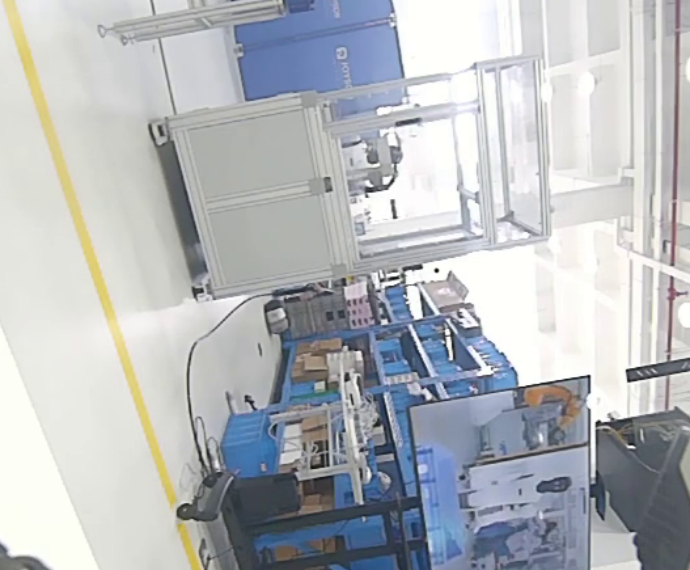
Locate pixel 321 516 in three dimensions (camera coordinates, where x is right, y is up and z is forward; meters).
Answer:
(-0.118, -1.107, 2.891)

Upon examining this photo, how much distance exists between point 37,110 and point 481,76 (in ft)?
7.796

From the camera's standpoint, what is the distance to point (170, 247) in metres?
3.304

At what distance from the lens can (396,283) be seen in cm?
795.8

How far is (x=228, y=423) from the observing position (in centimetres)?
368.7

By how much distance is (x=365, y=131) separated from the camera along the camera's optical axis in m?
3.583

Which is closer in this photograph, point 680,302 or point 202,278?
point 202,278

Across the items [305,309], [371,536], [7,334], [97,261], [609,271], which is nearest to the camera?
[7,334]

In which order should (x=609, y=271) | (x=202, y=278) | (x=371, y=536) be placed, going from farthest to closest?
(x=609, y=271) → (x=202, y=278) → (x=371, y=536)

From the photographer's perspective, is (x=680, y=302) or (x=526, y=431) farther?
(x=680, y=302)

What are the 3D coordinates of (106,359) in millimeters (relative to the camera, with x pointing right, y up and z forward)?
(-831, -258, 2195)

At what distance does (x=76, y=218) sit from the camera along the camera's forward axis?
7.303 ft

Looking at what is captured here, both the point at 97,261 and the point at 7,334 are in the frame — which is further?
the point at 97,261

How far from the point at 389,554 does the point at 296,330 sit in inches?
143.69

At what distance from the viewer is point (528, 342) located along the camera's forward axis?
26.746 feet

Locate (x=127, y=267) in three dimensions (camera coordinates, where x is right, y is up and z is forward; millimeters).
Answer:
(-871, 65, 2589)

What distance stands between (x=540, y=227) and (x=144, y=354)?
2285 millimetres

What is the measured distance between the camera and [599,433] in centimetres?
393.5

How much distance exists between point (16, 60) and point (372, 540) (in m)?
2.573

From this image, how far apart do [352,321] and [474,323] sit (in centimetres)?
130.1

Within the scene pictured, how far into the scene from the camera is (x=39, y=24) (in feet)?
7.461

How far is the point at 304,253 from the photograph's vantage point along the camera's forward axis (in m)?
3.543

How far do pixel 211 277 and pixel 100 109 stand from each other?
1097mm
